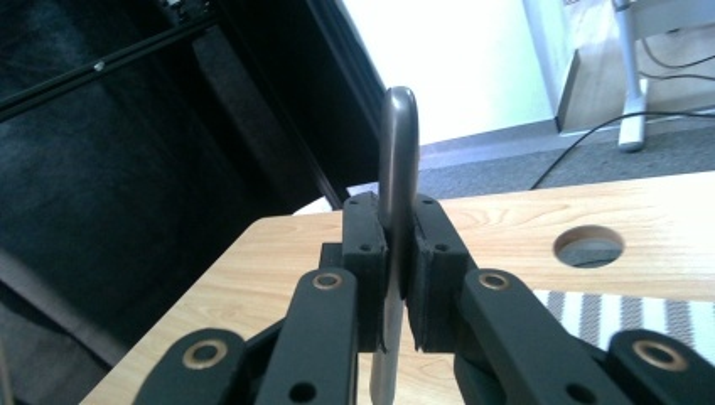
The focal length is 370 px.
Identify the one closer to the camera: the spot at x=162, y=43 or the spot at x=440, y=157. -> the spot at x=162, y=43
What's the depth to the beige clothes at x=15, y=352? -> not in view
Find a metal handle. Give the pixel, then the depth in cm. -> x=397, y=193, 9 centimeters
